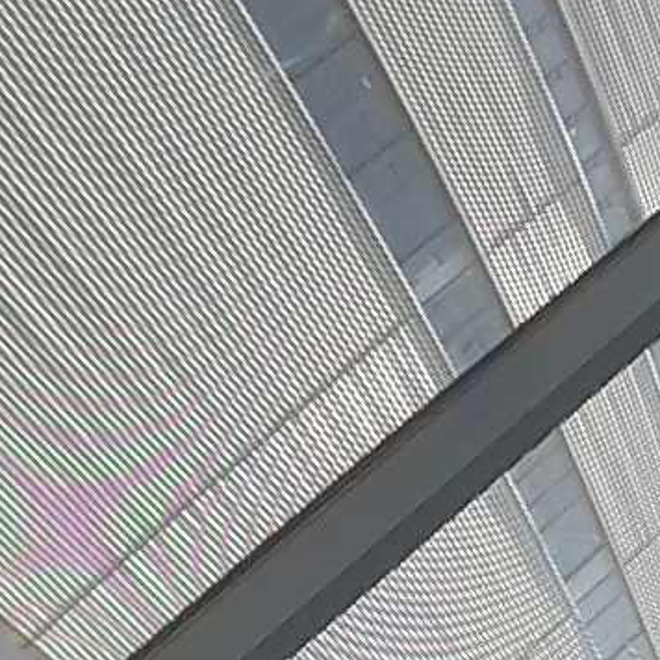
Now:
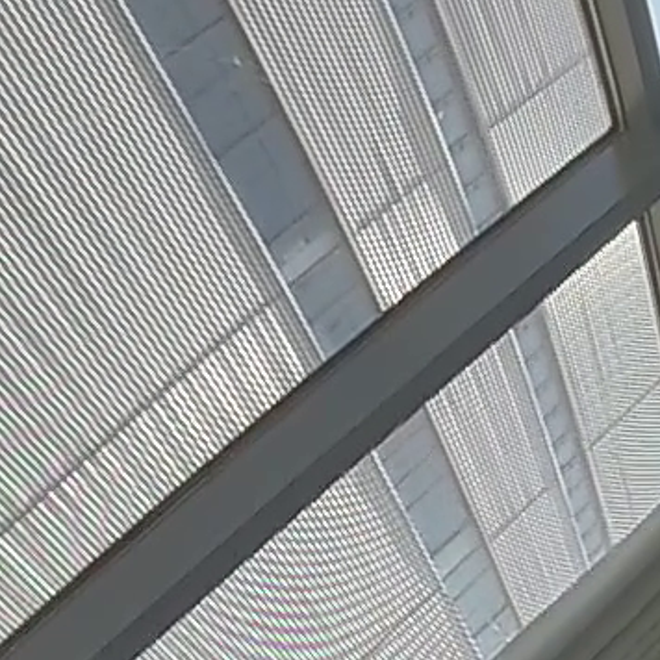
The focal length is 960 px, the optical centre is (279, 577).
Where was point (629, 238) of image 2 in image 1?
out of view
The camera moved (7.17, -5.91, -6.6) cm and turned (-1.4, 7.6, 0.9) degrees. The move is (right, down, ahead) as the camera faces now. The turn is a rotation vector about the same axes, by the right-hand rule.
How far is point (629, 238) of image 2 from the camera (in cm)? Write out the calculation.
Match in image 1: out of view, so can't triangulate
Depth ≈ 180.7 cm
